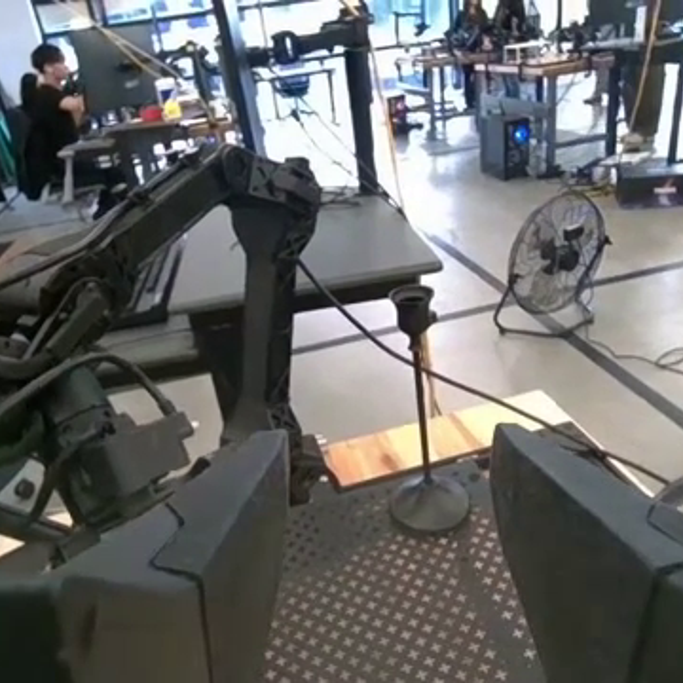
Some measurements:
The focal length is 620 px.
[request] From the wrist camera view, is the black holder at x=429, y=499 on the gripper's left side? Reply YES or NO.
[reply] NO
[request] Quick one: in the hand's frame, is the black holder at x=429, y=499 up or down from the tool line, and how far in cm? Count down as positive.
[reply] +24.9
